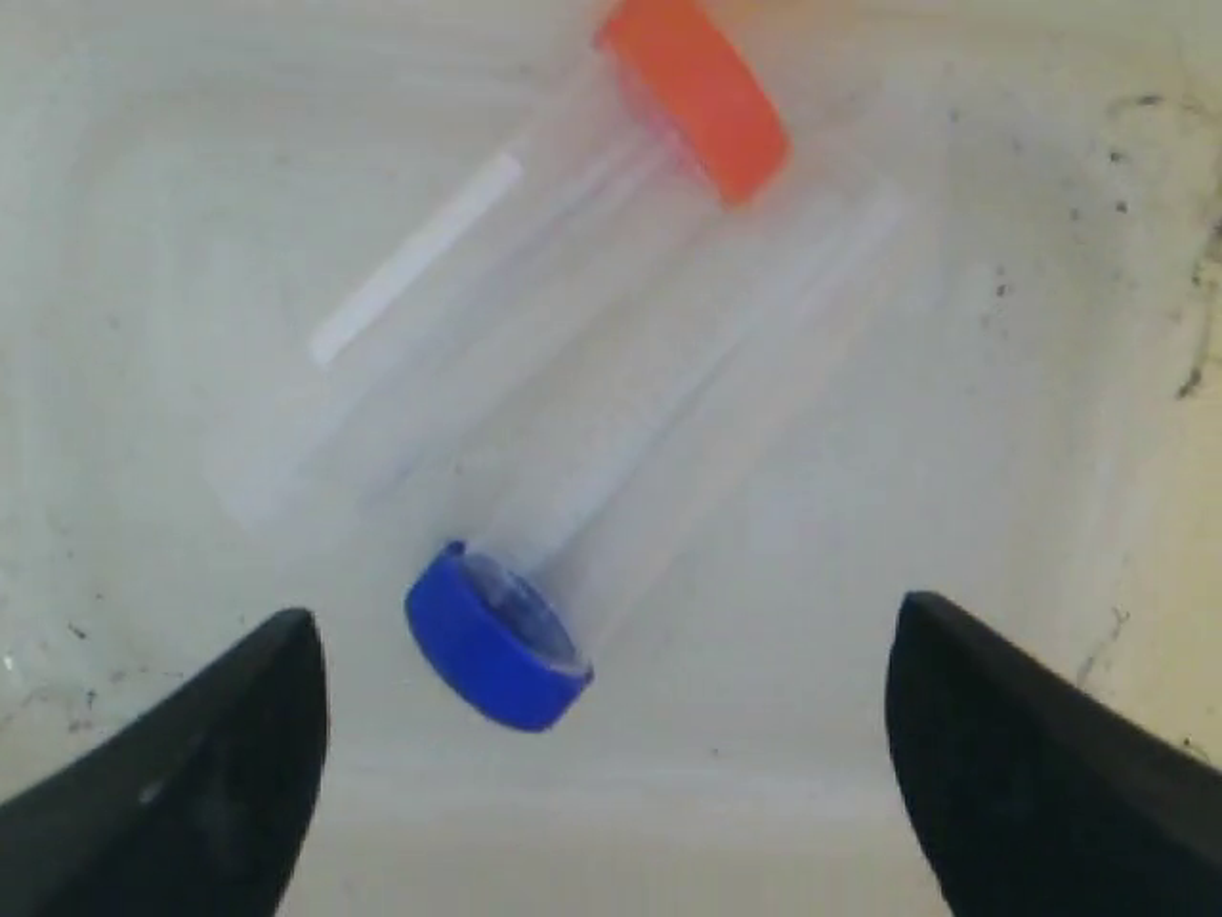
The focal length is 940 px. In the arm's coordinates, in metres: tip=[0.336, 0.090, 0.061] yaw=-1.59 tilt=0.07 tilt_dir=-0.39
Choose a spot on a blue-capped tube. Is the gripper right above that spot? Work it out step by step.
Blue-capped tube: at (632, 497)
Going straight down, the gripper lands at: (594, 500)
Error right in the image ≈ 0.008 m
Error up in the image ≈ 0.000 m
Image right, in the arm's axes = (cos(yaw), sin(yaw)) = (cos(-1.59), sin(-1.59)) = (-0.019, -1.000)
Image up, in the arm's axes = (-sin(yaw), cos(yaw)) = (1.000, -0.019)
Move = error right × image right + error up × image up = 0.008 × (-0.019, -1.000) + 0.000 × (1.000, -0.019) = (0.000, -0.008) m
New position = tip + move = (0.336, 0.090) + (0.000, -0.008) = (0.336, 0.082) m
Length of the move = √(0.000² + (-0.008)²) = 0.008 m
Lined up (within 0.02 m)? 0.008 < 0.02, so yes
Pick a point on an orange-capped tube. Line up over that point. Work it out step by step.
Orange-capped tube: at (573, 211)
Going straight down, the gripper lands at: (594, 500)
Error right in the image ≈ -0.004 m
Error up in the image ≈ 0.052 m
Image right, in the arm's axes = (cos(yaw), sin(yaw)) = (cos(-1.59), sin(-1.59)) = (-0.019, -1.000)
Image up, in the arm's axes = (-sin(yaw), cos(yaw)) = (1.000, -0.019)
Move = error right × image right + error up × image up = -0.004 × (-0.019, -1.000) + 0.052 × (1.000, -0.019) = (0.052, 0.003) m
New position = tip + move = (0.336, 0.090) + (0.052, 0.003) = (0.388, 0.093) m
Length of the move = √(0.052² + 0.003²) = 0.052 m
Lined up before the move (within 0.02 m)? 0.052 ≥ 0.02, so no
